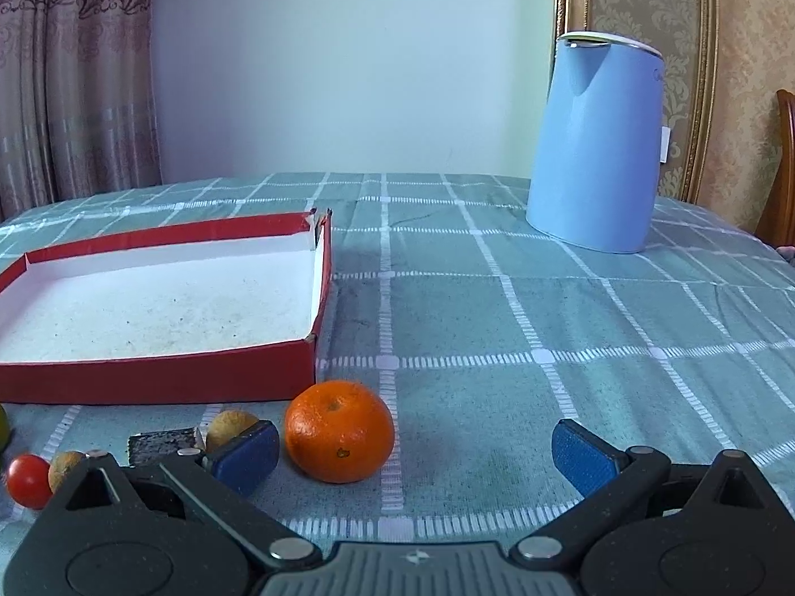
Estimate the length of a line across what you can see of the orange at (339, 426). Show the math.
Actual size ≈ 4.2 cm
Edges: (339, 380), (339, 483)
Size in pixels = 483 - 380 = 103 px
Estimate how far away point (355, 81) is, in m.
1.00
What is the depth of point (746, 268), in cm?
41.8
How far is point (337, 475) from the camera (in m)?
0.16
